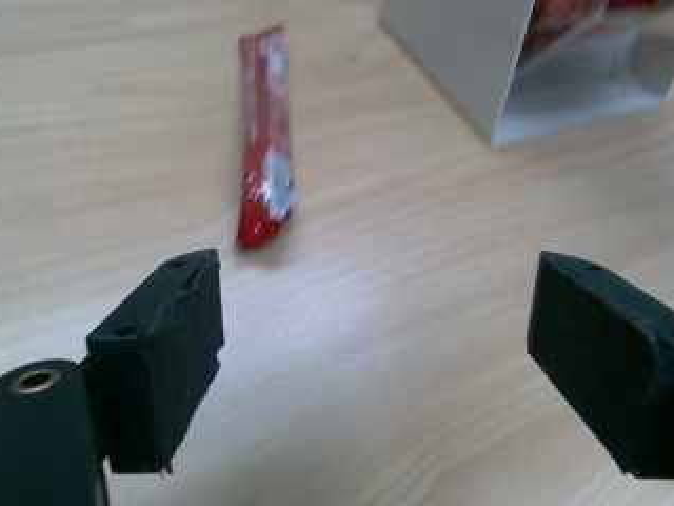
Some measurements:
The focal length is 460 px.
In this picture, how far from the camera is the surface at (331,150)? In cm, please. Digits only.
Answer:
21.8
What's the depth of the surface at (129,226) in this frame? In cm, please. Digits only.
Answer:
17.6
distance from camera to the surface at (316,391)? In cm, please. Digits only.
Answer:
15.0
